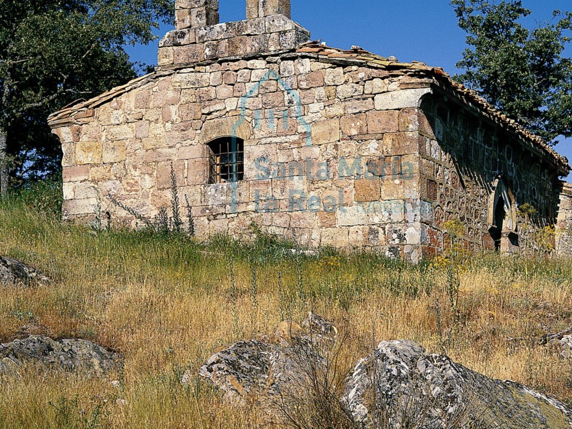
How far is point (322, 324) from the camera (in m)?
8.070
